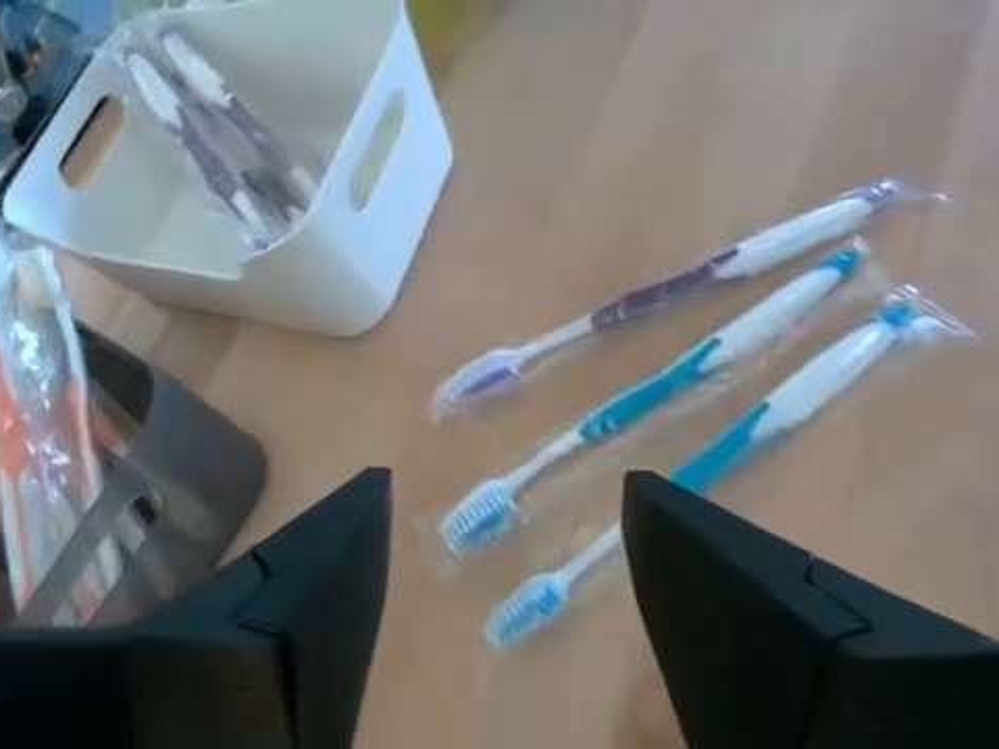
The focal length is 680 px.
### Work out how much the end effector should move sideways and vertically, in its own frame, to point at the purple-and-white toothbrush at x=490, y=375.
0.3 in right; 1.5 in down.

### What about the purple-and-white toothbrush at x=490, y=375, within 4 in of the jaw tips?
No.

